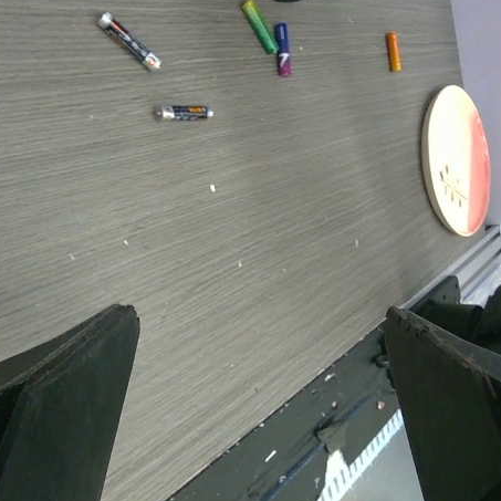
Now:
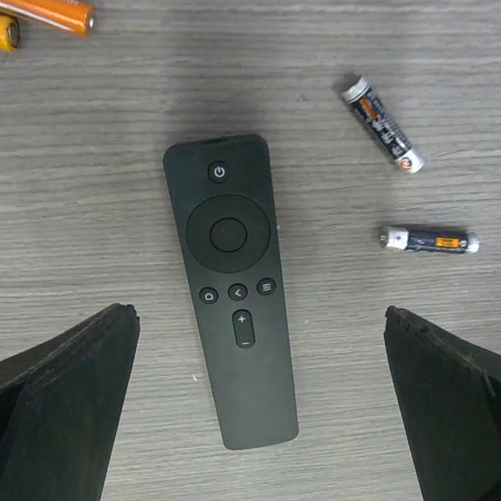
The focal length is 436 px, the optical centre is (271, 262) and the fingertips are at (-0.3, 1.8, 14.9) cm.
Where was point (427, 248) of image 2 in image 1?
[186, 114]
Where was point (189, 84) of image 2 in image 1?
out of view
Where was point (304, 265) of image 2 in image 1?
[119, 144]
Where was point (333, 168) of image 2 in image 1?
[111, 73]
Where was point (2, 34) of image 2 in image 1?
out of view
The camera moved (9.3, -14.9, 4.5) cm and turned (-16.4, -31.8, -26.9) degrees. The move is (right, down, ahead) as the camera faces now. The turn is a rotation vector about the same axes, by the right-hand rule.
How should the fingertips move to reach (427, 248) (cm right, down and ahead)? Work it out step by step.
Match in image 1: (186, 114)
Lens distortion: small
With the camera's turn undone = (186, 114) rotated by (16.4, 31.8, 26.9) degrees = (574, -34)
Disparity in y = -34 - 248 = -282 px
Pixels from centre = -34 - 262 = -296 px
Depth = (focal length · move down - pixels from centre · move ahead) / disparity = (436 · (-14.9) - (-296) · 4.5) / (-282) = (-6496.4 - (-1332)) / (-282) = -5164.4 / (-282) = 18.3 cm
Right of the camera = (x - centre x) · depth / focal length = (427 - 271) · 18.3 / 436 = 6.5 cm
Down from the camera = (y - centre y) · depth / focal length = (248 - 262) · 18.3 / 436 = -0.6 cm
From the fingertips = (right, down, depth) - fingertips = (6.5, -0.6, 18.3) - (-0.3, 1.8, 14.9) = (6.8, -2.4, 3.4) cm
Between the fingers? no
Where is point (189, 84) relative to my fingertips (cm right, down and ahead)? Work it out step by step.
Match in image 1: out of view, so can't triangulate
Estimated depth ≈ 15.3 cm
Right of the camera = (x - centre x) · depth / focal length = (189 - 271) · 15.3 / 436 = -2.9 cm
Down from the camera = (y - centre y) · depth / focal length = (84 - 262) · 15.3 / 436 = -6.2 cm
From the fingertips = (right, down, depth) - fingertips = (-2.9, -6.2, 15.3) - (-0.3, 1.8, 14.9) = (-2.6, -8.0, 0.4) cm
Between the fingers? no
